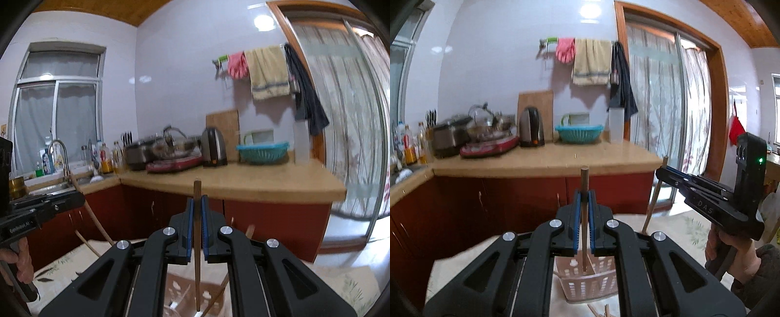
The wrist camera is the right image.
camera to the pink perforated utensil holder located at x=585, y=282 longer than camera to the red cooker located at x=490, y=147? No
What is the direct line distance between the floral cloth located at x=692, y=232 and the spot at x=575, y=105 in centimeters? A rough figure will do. That's roughly 100 cm.
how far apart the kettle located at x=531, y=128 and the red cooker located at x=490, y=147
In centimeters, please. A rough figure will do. It comes to 24 cm.
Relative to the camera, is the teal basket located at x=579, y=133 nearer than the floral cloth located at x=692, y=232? No
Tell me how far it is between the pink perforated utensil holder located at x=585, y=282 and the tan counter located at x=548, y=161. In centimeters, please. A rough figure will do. Looks like 46 cm.
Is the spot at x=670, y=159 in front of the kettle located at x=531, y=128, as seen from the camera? No
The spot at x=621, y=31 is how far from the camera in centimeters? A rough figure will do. 85 cm, roughly.
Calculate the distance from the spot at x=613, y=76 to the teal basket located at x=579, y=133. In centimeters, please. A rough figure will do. I get 47 cm.
